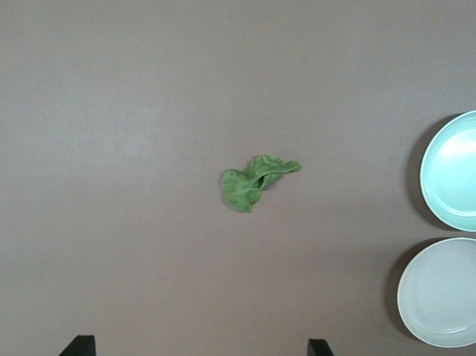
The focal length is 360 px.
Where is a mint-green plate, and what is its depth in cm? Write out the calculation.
Location: (469, 163)
Endpoints: (469, 112), (469, 230)
Size in the image = 230 − 112 = 118 px
Physical size ≈ 19.2 cm
Depth = focal length × physical size / size in the image = 360 × 19.2 / 118 = 58.6 cm
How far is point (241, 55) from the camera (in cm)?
58.2
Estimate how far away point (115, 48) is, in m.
0.585
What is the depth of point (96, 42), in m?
0.584
